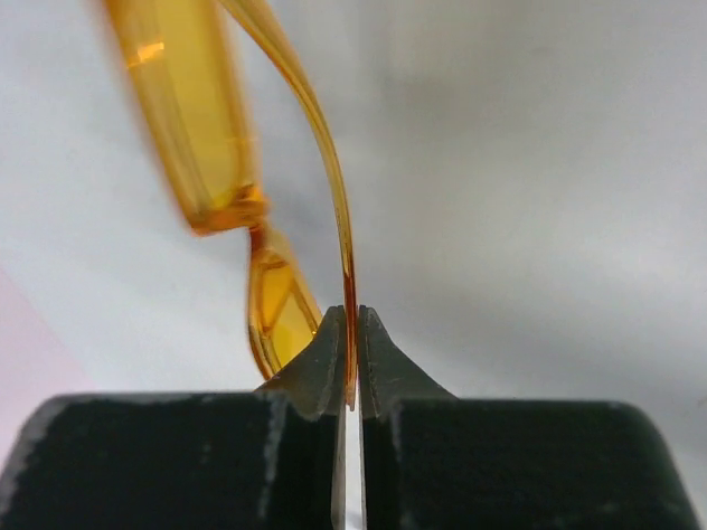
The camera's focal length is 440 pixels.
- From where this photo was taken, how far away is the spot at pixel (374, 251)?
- 170 millimeters.
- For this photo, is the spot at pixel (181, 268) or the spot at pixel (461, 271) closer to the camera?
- The spot at pixel (461, 271).
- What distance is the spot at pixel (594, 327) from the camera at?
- 144 millimeters.
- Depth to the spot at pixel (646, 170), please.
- 106 millimeters.
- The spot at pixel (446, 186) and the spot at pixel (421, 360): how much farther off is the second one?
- 67 millimeters.
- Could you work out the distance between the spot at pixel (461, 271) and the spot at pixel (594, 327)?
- 47 millimeters.
